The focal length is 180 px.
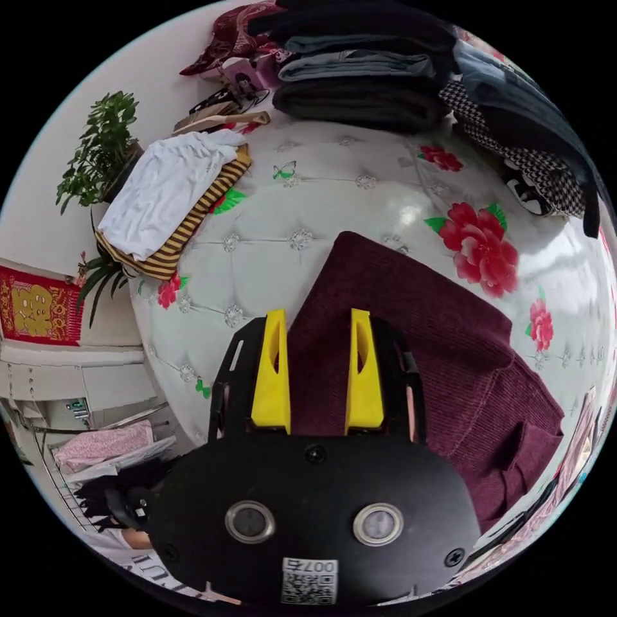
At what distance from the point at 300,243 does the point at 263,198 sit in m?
0.109

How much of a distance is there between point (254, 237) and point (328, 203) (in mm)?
109

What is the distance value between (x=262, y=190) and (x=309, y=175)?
7.6 centimetres

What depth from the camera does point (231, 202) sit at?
25.3 centimetres

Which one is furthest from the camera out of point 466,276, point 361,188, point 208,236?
point 208,236

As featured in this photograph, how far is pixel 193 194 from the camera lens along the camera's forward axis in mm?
215

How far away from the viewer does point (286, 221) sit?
220mm

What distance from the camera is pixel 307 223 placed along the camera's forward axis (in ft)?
0.696

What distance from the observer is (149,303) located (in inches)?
10.88

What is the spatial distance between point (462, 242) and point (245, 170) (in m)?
0.355

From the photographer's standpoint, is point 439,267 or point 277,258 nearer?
point 439,267

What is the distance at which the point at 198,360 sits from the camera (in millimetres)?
227

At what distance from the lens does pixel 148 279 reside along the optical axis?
28.7 cm

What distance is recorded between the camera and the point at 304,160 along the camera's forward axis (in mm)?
229

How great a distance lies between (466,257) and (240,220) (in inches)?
12.11

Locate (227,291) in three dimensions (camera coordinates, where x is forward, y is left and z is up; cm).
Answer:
(22.9, 10.8, 2.9)

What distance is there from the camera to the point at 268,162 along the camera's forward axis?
0.813 ft

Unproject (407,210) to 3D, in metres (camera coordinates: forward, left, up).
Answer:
(0.182, -0.123, 0.126)

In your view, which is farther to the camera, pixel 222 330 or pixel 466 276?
pixel 222 330

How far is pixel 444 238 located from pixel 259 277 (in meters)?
0.232

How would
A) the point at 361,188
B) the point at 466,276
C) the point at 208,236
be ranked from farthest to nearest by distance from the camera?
1. the point at 208,236
2. the point at 361,188
3. the point at 466,276

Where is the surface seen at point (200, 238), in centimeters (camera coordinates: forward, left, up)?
(25.9, 18.1, 12.6)

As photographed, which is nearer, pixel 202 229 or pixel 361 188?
pixel 361 188
